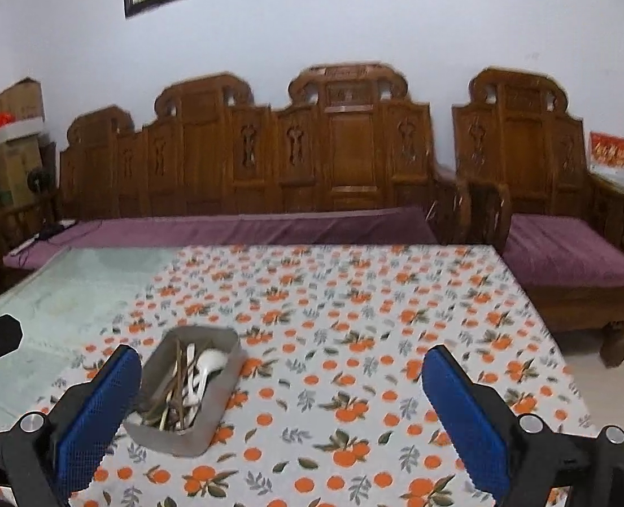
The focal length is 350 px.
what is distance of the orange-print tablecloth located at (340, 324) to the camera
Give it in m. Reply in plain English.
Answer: The camera is 0.60 meters from the orange-print tablecloth located at (340, 324).
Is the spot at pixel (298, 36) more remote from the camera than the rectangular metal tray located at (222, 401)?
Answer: Yep.
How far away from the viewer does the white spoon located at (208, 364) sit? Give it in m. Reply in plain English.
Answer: 0.49 meters from the camera.
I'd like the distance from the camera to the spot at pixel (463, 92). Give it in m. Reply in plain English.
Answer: I'd say 1.32 meters.
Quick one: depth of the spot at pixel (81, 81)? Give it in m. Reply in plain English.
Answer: The camera is 1.55 meters from the spot at pixel (81, 81).
